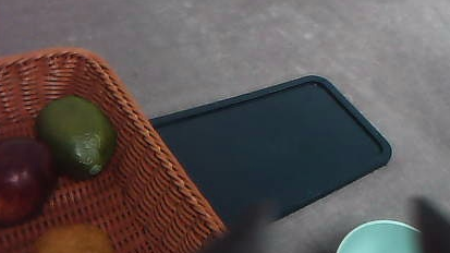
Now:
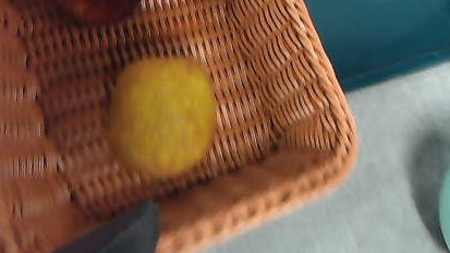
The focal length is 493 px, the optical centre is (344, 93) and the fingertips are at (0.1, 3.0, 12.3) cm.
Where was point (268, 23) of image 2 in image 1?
[155, 190]
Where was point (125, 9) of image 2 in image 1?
[36, 203]
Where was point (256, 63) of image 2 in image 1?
[151, 227]
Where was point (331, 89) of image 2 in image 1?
[211, 219]
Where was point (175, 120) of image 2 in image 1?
out of view
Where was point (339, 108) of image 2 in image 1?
[218, 230]
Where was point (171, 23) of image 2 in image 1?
[77, 214]
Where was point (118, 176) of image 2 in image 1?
out of view
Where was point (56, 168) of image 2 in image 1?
out of view
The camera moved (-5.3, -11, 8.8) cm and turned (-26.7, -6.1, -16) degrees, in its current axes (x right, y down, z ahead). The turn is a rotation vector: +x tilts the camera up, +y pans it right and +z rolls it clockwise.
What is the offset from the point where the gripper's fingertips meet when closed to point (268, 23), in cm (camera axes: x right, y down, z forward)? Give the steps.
Same point in image 1: (155, 190)
Lens distortion: small
Corrected for the turn = (155, 190) rotated by (26.7, 6.1, 16) degrees = (220, -91)
Shift in y = -91 − 23 = -114 px
Pixels from centre = -91 − 93 = -184 px
Depth = (focal length × move down − pixels from centre × move ahead) / shift = (493 × (-11) − (-184) × 8.8) / (-114) = (-5423 − (-1619.2)) / (-114) = -3803.8 / (-114) = 33.4 cm
Right of the camera = (x − centre x) × depth / focal length = (268 − 344) × 33.4 / 493 = -5.1 cm
Down from the camera = (y − centre y) × depth / focal length = (23 − 93) × 33.4 / 493 = -4.7 cm
Offset = (right, down, depth) − fingertips = (-5.1, -4.7, 33.4) − (0.1, 3.0, 12.3) = (-5.2, -7.7, 21.1) cm
Between the fingers? no
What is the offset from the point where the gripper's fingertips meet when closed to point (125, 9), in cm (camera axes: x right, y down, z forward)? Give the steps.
Same point in image 1: (36, 203)
Lens distortion: small
Corrected for the turn = (36, 203) rotated by (26.7, 6.1, 16) degrees = (107, -110)
Shift in y = -110 − 9 = -119 px
Pixels from centre = -110 − 93 = -203 px
Depth = (focal length × move down − pixels from centre × move ahead) / shift = (493 × (-11) − (-203) × 8.8) / (-119) = (-5423 − (-1786.4)) / (-119) = -3636.6 / (-119) = 30.6 cm
Right of the camera = (x − centre x) × depth / focal length = (125 − 344) × 30.6 / 493 = -13.6 cm
Down from the camera = (y − centre y) × depth / focal length = (9 − 93) × 30.6 / 493 = -5.2 cm
Offset = (right, down, depth) − fingertips = (-13.6, -5.2, 30.6) − (0.1, 3.0, 12.3) = (-13.7, -8.2, 18.3) cm
Between the fingers? no
